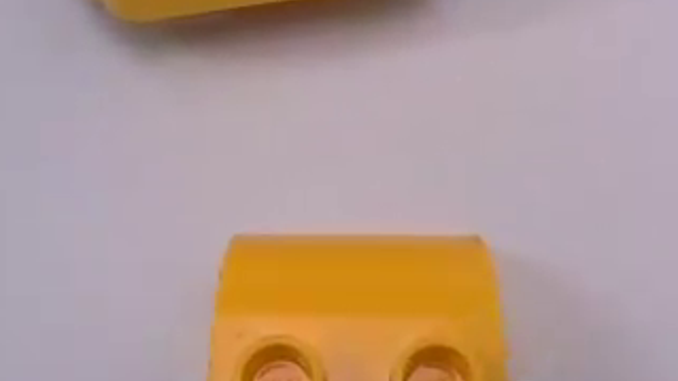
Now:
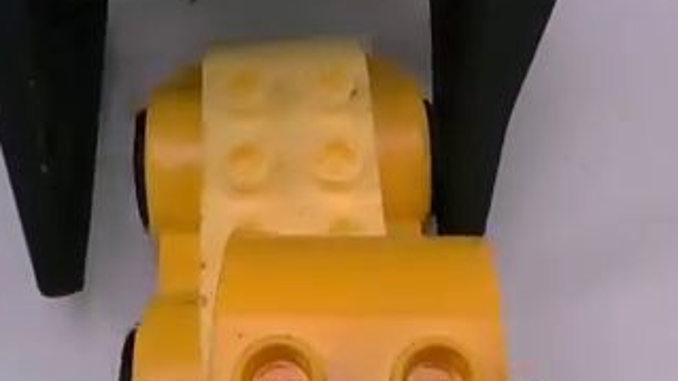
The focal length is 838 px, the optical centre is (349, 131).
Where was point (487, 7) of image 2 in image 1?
moved
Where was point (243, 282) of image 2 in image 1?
moved
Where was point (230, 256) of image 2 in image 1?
moved
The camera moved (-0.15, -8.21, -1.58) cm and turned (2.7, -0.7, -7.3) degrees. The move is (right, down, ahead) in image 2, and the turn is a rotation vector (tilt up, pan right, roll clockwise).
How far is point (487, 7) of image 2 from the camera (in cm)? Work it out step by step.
Same point in image 1: it moved, so can't triangulate
Depth ≈ 14.6 cm
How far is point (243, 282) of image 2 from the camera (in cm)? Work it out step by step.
Same point in image 1: it moved, so can't triangulate
Depth ≈ 9.3 cm
